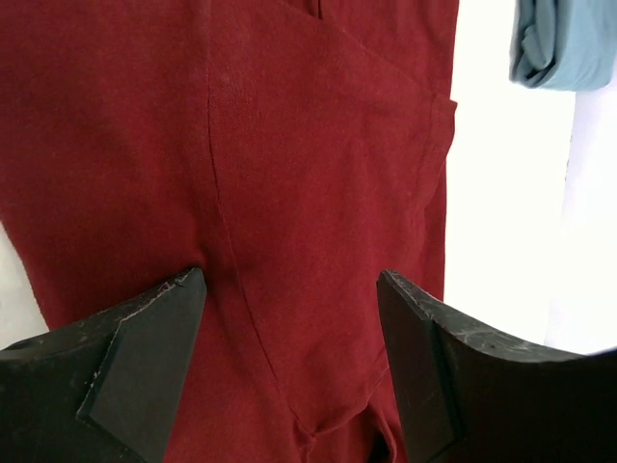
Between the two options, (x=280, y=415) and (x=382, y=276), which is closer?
(x=382, y=276)

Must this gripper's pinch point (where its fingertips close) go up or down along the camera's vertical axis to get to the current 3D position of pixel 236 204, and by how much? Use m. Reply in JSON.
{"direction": "up", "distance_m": 0.029}

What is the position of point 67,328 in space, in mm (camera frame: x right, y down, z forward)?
(-55, 22, 88)

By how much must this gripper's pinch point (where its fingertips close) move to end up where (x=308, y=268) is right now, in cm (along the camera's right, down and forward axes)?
(0.9, 0.0, 3.6)

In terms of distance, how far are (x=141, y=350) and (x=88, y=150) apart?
64 millimetres

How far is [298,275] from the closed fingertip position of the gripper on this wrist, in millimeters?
33

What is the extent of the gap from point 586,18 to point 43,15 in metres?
0.417

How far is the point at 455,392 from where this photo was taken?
0.240 ft

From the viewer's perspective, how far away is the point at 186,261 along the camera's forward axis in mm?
146

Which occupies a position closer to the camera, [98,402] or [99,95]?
[98,402]

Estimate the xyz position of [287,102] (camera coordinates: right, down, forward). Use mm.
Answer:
(-6, -57, 161)

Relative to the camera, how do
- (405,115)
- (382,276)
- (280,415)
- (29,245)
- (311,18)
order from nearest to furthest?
(29,245), (382,276), (311,18), (280,415), (405,115)

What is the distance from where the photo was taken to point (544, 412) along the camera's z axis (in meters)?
0.052

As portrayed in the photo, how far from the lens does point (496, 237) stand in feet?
1.242

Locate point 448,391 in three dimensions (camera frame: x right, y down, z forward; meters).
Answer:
(0.030, 0.032, 0.077)

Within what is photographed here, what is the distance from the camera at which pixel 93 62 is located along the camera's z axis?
0.113m

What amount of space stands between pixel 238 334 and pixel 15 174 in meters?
0.103

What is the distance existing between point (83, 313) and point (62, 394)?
6.8cm

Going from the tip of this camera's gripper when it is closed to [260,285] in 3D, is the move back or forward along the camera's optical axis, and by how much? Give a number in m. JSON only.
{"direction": "forward", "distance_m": 0.021}

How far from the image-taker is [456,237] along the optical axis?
31.5cm

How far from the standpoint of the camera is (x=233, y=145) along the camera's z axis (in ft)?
0.484

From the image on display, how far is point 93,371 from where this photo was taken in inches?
2.93

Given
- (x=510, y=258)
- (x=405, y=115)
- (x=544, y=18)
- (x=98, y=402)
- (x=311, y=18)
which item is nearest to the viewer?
(x=98, y=402)

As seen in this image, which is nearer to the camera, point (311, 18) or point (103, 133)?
point (103, 133)

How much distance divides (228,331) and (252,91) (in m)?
0.102

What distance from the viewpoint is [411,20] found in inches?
8.31

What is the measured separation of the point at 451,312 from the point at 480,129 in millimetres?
258
